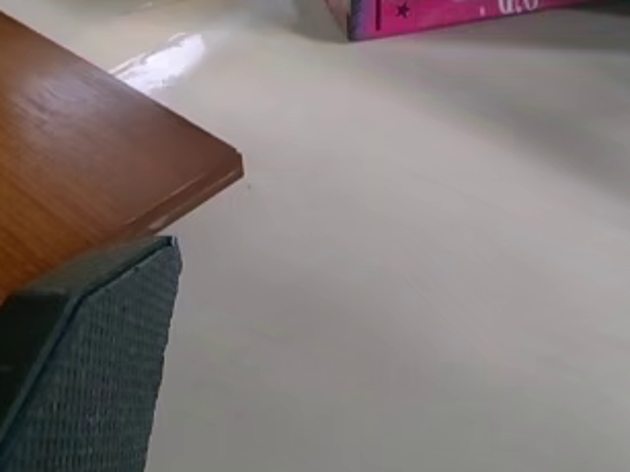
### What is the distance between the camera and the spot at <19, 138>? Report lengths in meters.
Approximately 0.205 meters

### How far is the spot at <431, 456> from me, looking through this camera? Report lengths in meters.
Approximately 0.144 meters

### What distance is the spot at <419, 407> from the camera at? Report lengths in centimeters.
Approximately 15.2 centimeters

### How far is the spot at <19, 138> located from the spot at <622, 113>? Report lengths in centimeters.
Approximately 15.9 centimeters

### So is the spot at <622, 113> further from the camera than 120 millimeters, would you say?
Yes

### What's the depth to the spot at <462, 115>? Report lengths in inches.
Approximately 8.7 inches

